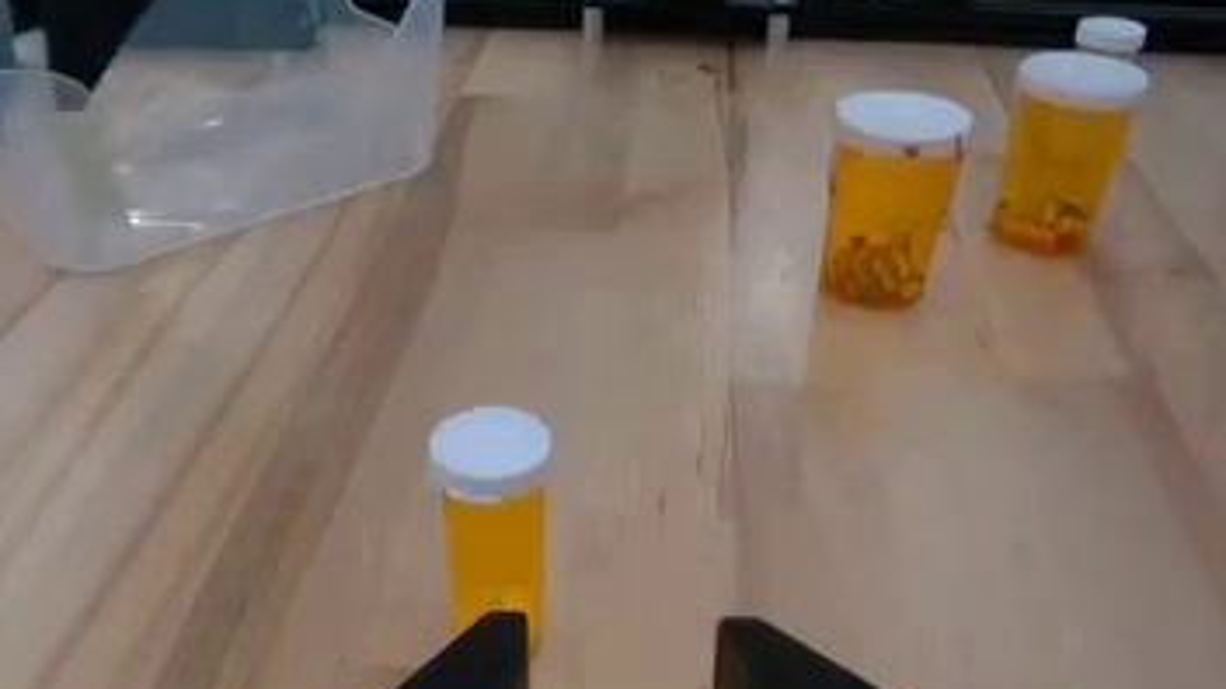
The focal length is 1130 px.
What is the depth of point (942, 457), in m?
0.347
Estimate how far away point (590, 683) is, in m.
0.278
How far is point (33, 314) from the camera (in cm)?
41.8
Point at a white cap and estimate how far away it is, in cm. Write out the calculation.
Location: (485, 440)
Edges: (430, 454), (548, 454)
Size in the image = 548 − 430 = 118 px
True size ≈ 2.6 cm
Depth = focal length × true size ÷ size in the image = 1130 × 2.6 ÷ 118 = 24.9 cm
